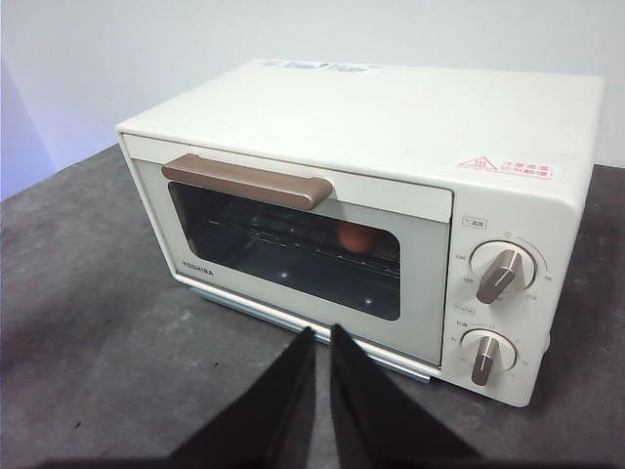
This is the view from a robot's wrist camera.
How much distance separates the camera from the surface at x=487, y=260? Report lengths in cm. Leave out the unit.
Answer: 26.3
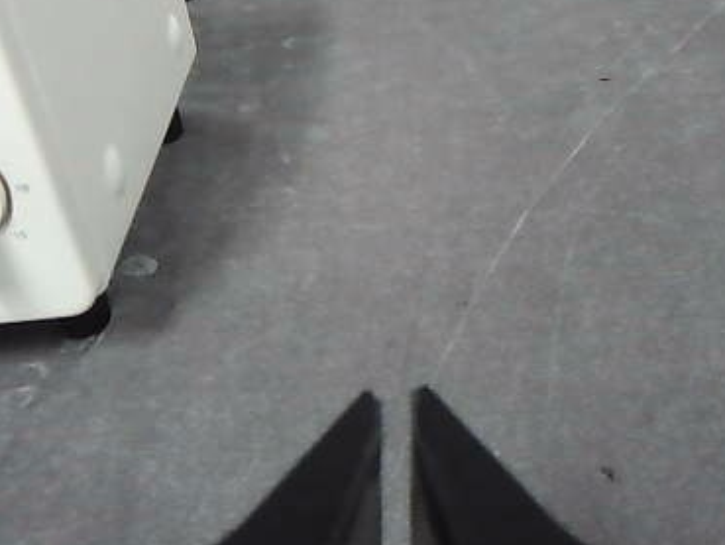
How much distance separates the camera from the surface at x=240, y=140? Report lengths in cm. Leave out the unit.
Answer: 43.9
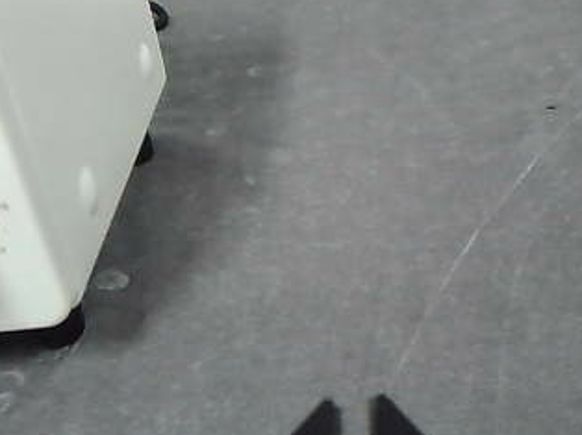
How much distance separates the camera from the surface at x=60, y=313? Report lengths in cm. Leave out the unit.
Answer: 29.5
